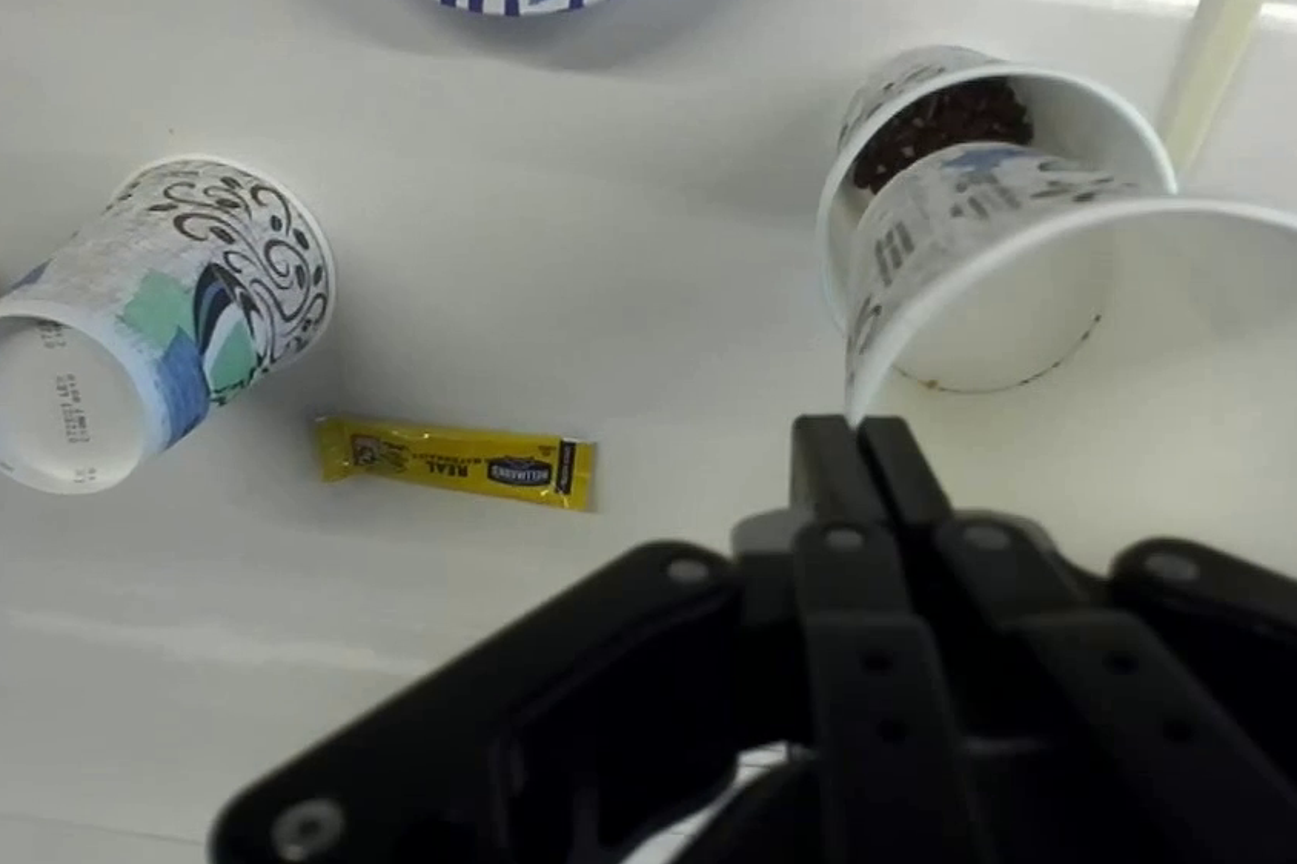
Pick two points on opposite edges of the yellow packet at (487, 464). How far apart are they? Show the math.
Physical size ≈ 11.1 cm
Opposite edges: (317, 445), (592, 476)
Size in pixels = √((592 − 317)² + (476 − 445)²) = 277 px
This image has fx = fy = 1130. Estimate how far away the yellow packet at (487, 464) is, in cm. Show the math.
Depth = focal length × physical size / size in pixels = 1130 × 11.1 / 277 = 45.3 cm
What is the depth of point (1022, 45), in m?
0.365
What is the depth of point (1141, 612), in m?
0.117
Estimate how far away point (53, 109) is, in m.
0.404
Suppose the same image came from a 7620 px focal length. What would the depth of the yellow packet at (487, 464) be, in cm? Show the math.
Depth = focal length × physical size / size in pixels = 7620 × 11.1 / 277 = 305.4 cm
